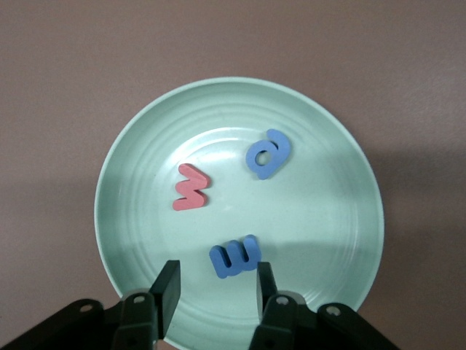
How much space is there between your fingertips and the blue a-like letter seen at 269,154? 3.7 inches.
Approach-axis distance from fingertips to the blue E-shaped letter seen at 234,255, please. 1.8 inches.
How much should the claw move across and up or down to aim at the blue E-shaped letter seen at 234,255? Right: 0.4 inches; up: 0.0 inches.
